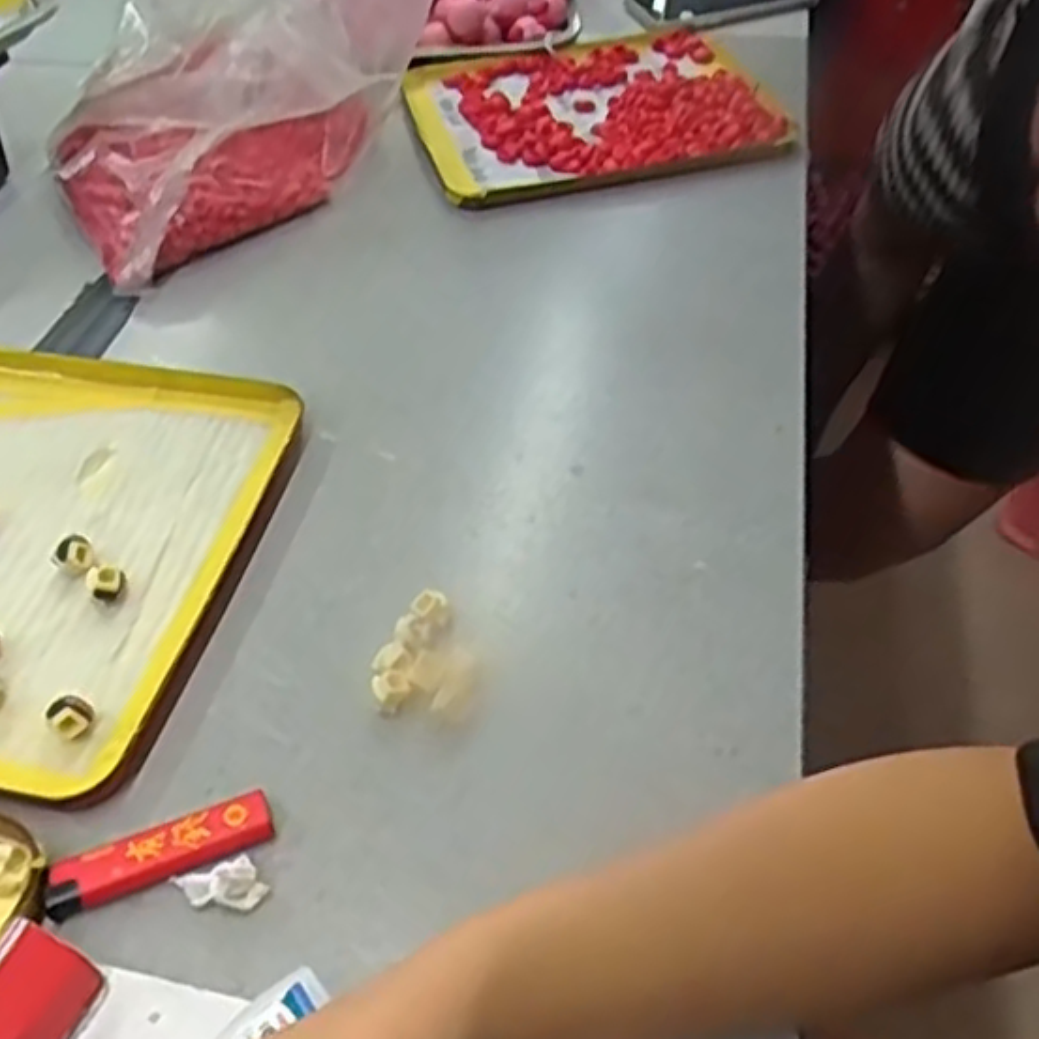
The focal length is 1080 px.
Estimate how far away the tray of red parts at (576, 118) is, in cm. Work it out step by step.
Endpoints: (421, 142), (762, 86)
Physical size: about 25.4 cm
Size in the image = sqrt((762 - 421)^2 + (142 - 86)^2) = 346 px
Distance from the camera = focal length * physical size / size in the image = 1080 * 25.4 / 346 = 79.3 cm
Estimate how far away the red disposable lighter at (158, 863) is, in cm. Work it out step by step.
Endpoints: (43, 897), (271, 811)
Physical size: about 8.7 cm
Size in the image = sqrt((271 - 43)^2 + (897 - 811)^2) = 244 px
Distance from the camera = focal length * physical size / size in the image = 1080 * 8.7 / 244 = 38.5 cm
